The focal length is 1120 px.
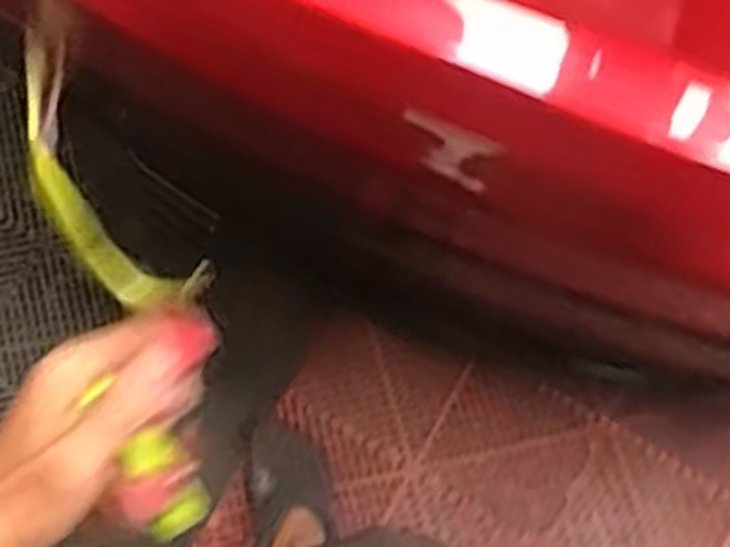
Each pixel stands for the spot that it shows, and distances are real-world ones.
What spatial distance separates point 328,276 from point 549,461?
38.5cm

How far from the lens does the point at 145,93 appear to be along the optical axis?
1199 mm

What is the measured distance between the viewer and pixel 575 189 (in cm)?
147.2

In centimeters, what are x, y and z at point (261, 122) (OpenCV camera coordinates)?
(-11.6, -16.9, 124.5)

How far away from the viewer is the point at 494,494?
5.170 feet

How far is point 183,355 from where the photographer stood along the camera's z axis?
1.631 ft

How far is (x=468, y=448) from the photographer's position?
62.24 inches

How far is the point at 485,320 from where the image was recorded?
5.162ft

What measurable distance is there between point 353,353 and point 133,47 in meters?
0.586

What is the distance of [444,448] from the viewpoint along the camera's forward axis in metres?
1.575

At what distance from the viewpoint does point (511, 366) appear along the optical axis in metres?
1.591

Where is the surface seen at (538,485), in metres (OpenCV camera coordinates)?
(0.225, 0.280, 1.579)

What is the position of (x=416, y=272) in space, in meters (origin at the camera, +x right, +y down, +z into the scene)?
(0.066, -0.003, 1.550)

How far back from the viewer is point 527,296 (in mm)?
1562

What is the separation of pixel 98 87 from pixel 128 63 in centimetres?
4.4

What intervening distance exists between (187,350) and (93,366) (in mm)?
59
